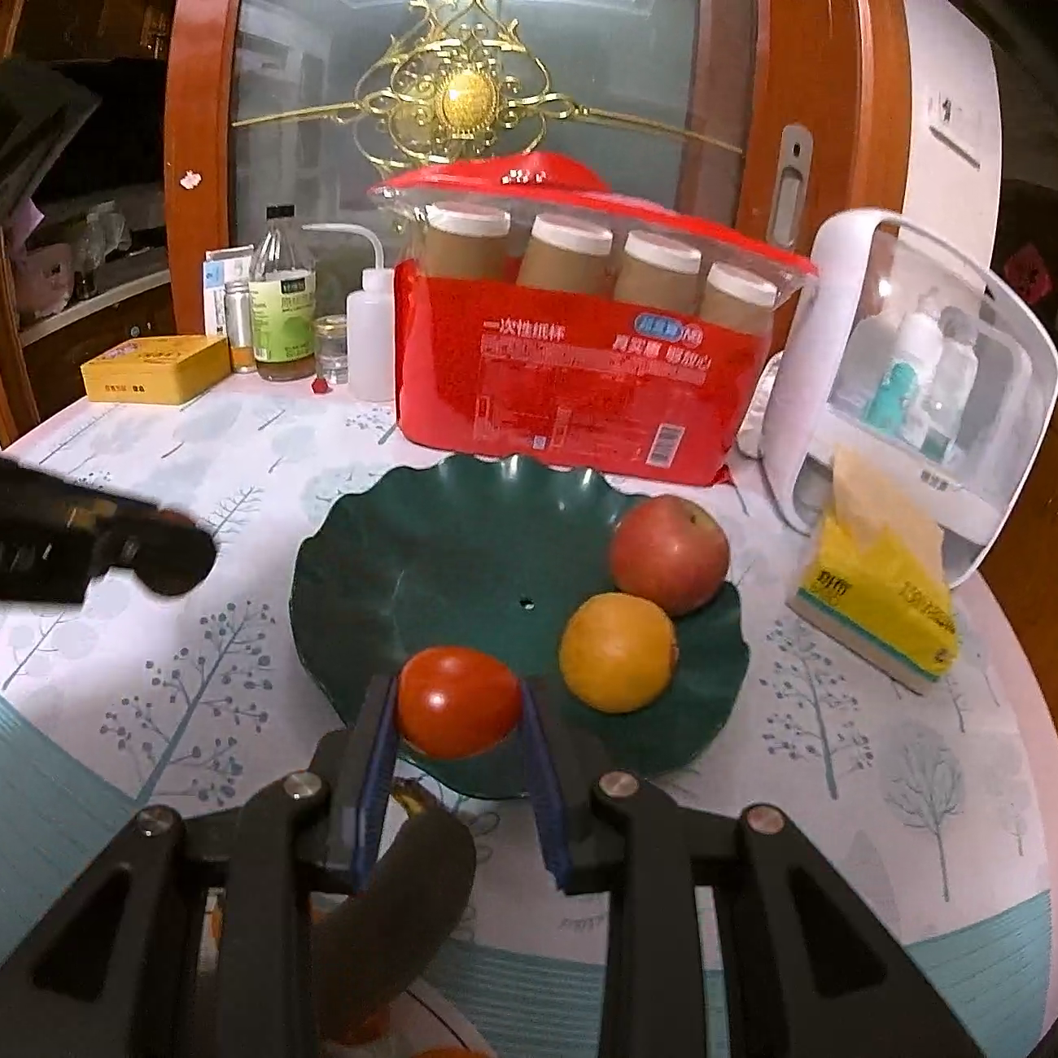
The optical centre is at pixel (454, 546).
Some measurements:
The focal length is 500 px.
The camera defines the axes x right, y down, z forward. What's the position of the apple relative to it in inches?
(4.3, -0.1, 9.3)
